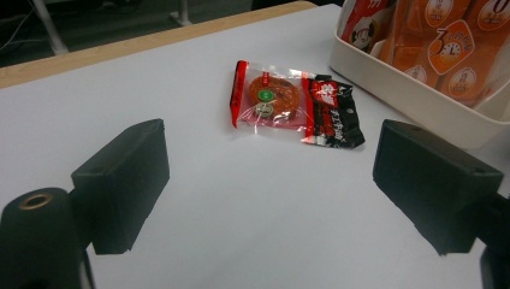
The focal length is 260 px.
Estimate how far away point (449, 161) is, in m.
0.066
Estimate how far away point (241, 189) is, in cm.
23.5
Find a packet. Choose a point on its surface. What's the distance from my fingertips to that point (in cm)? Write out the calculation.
Where the fingertips would meet: pixel (266, 133), depth ~ 10.8 cm
Packet: pixel (285, 99), depth ~ 29.7 cm
Forward = object depth - fingertip depth = 29.7 - 10.8 = 18.9 cm
Right of the fingertips ~ 3.0 cm
Down from the fingertips ~ -4.7 cm
Distance = sqrt(forward**2 + right**2 + down**2) = sqrt(18.9**2 + 3.0**2 + (-4.7)**2) = 19.7 cm
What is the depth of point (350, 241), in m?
0.216
